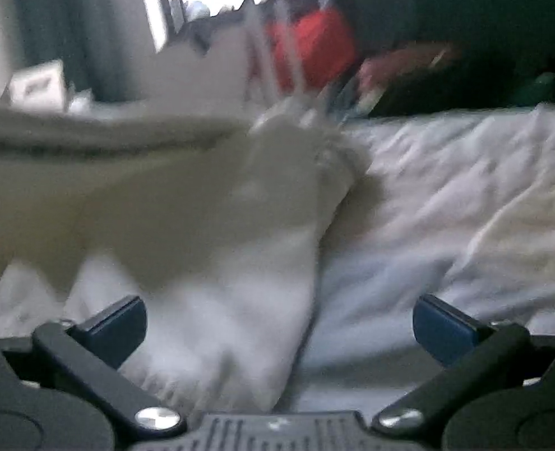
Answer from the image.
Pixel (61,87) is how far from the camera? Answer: Close to 1.43 m.
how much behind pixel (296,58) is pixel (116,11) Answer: Estimated 0.41 m.
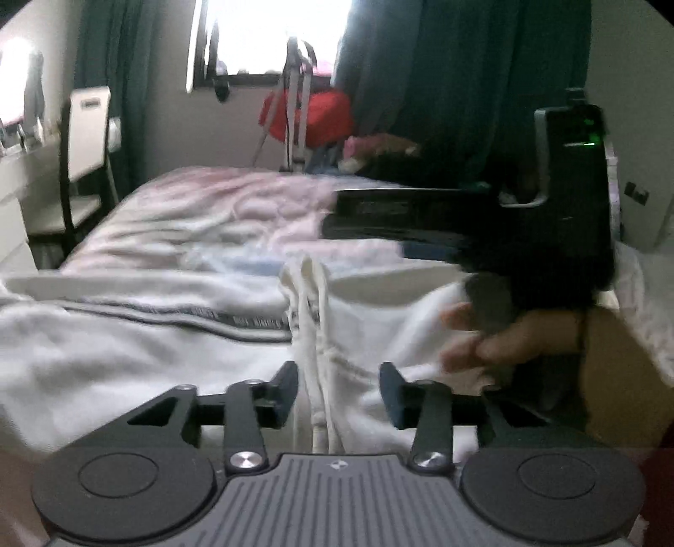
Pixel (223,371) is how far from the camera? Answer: Close to 0.21 m.
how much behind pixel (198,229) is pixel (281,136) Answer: Estimated 0.81 m.
